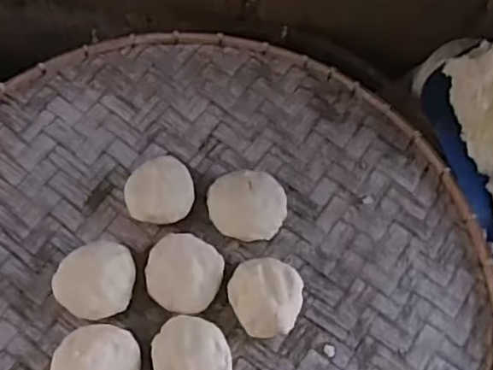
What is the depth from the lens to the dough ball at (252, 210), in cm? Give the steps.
Opposite edges: (206, 205), (287, 205)
Real span parallel to the image plane ≈ 10.1 cm
Span in pixels = 287 - 206 = 81 px
Focal length ≈ 640 px
Distance = focal length * real span / span in pixels = 640 * 10.1 / 81 = 79.8 cm
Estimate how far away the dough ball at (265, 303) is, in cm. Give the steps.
Opposite edges: (265, 257), (265, 339)
Real span parallel to the image plane ≈ 9.6 cm
Span in pixels = 339 - 257 = 82 px
Distance = focal length * real span / span in pixels = 640 * 9.6 / 82 = 74.9 cm
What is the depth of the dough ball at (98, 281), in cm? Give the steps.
Opposite edges: (51, 281), (135, 281)
Real span parallel to the image plane ≈ 10.0 cm
Span in pixels = 135 - 51 = 84 px
Distance = focal length * real span / span in pixels = 640 * 10.0 / 84 = 76.2 cm
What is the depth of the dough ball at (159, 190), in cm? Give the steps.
Opposite edges: (123, 190), (195, 190)
Real span parallel to the image plane ≈ 9.1 cm
Span in pixels = 195 - 123 = 72 px
Distance = focal length * real span / span in pixels = 640 * 9.1 / 72 = 80.9 cm
